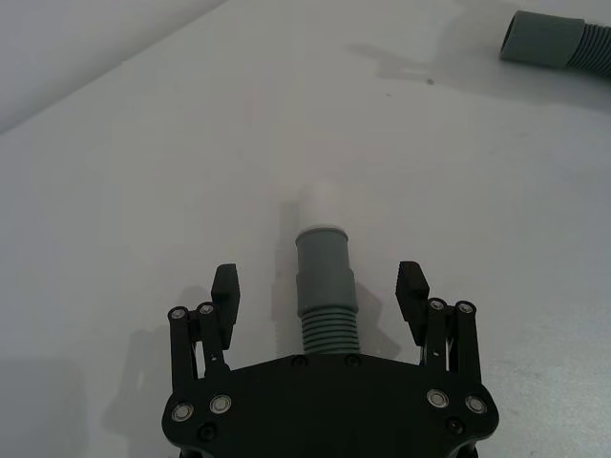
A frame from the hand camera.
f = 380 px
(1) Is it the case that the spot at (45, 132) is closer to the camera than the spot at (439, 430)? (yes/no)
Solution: no
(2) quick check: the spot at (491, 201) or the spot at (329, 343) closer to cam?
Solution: the spot at (329, 343)
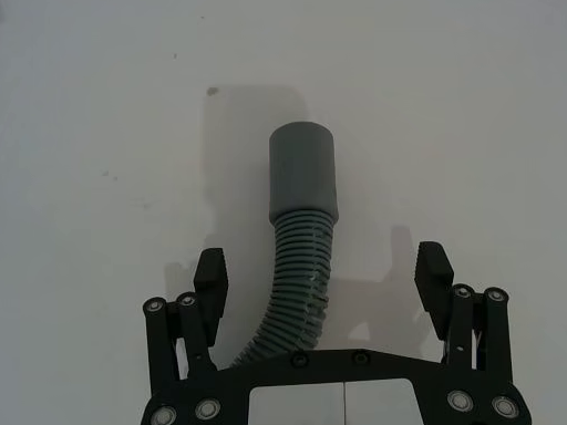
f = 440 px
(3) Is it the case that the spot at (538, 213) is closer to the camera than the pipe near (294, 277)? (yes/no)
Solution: no
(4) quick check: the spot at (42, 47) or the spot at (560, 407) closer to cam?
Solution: the spot at (560, 407)
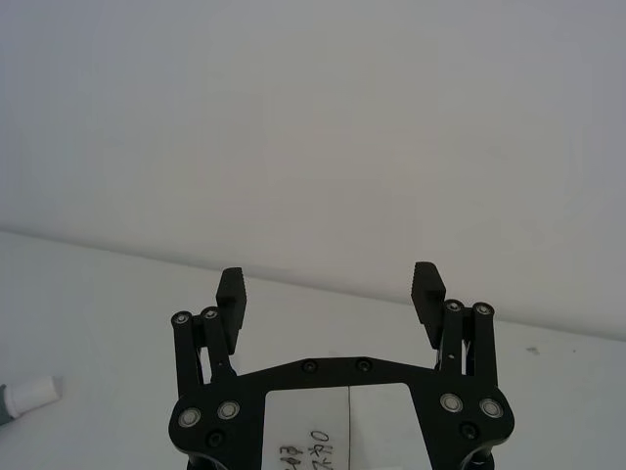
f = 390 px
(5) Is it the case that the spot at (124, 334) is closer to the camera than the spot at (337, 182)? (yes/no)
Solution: yes
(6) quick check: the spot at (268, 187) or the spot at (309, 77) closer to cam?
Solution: the spot at (309, 77)
